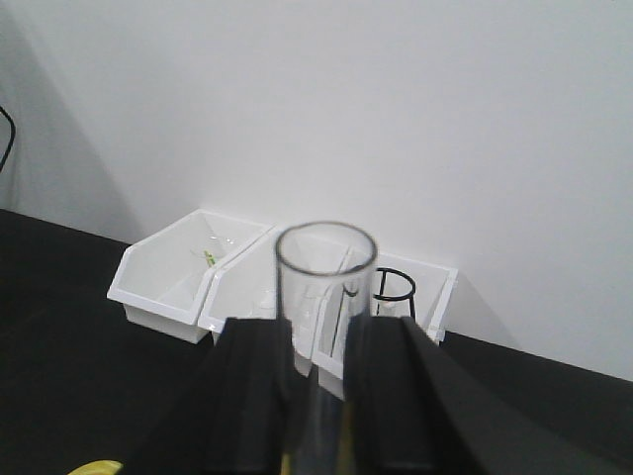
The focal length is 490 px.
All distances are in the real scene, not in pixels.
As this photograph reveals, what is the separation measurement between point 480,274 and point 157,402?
1.644ft

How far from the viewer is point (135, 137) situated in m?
0.93

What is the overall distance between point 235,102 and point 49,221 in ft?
1.93

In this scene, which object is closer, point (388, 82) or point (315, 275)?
point (315, 275)

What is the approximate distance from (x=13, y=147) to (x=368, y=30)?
82.8 centimetres

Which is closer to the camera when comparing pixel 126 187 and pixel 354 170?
pixel 354 170

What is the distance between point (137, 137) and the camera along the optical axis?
927 mm

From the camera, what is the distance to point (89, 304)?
0.83 metres

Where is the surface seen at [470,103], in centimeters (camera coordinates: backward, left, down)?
(-67.8, -21.3, -16.6)

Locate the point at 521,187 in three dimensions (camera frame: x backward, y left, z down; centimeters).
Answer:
(-69.2, -29.0, -5.0)

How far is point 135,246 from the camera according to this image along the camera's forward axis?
778 mm

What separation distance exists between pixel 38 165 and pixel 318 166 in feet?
2.15

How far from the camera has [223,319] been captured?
732 millimetres

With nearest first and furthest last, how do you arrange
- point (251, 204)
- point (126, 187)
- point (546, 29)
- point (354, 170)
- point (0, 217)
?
point (546, 29) → point (354, 170) → point (251, 204) → point (126, 187) → point (0, 217)

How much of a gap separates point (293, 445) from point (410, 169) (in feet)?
2.21

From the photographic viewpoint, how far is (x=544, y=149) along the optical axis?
2.176 ft

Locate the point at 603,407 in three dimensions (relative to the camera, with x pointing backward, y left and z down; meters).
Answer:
(-0.676, -0.395, 0.253)

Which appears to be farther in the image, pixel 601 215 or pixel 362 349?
pixel 601 215

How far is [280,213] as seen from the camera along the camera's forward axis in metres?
0.87

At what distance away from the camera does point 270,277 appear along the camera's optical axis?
0.85 meters

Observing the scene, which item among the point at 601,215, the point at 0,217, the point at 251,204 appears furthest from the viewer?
the point at 0,217

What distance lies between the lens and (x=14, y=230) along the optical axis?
1076mm

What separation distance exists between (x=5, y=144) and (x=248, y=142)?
606mm
